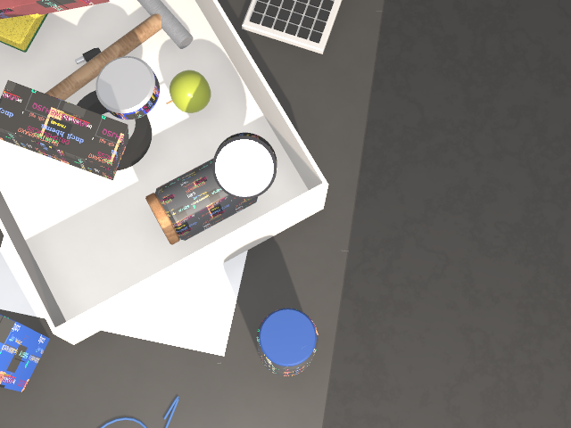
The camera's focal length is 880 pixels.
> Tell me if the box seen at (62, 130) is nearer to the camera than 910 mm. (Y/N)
N
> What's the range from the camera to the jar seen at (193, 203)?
approx. 1189 mm
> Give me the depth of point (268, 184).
approx. 1160 mm
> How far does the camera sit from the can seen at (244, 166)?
approx. 1154 mm
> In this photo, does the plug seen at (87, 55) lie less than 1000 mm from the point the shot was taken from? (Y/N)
N
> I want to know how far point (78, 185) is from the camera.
approx. 1278 mm
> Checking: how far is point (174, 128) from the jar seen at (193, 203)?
approx. 164 mm
